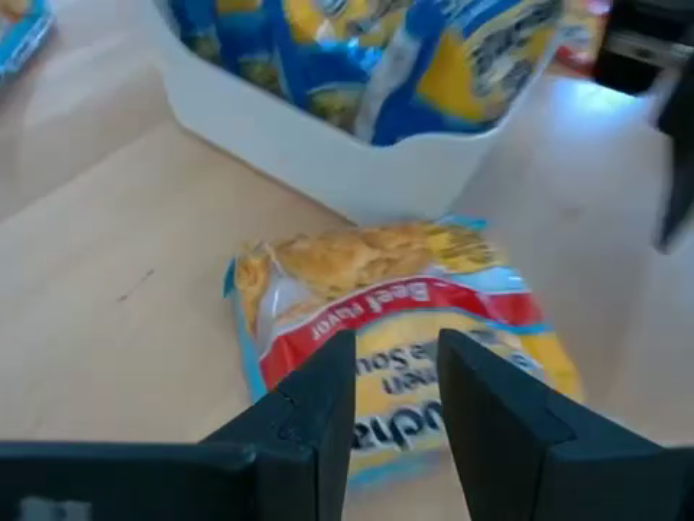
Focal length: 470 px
the surface at (625, 327) depth estimate:
9.5 inches
the surface at (18, 246) to the surface at (169, 80) straight line:
4.4 inches
the surface at (18, 246) depth (from camera):
8.4 inches
depth to the surface at (631, 112):
14.5 inches
the surface at (301, 287) distance from viewpoint:
7.4 inches
measured depth of the surface at (169, 346):
7.8 inches
measured depth of the surface at (169, 80):
9.7 inches
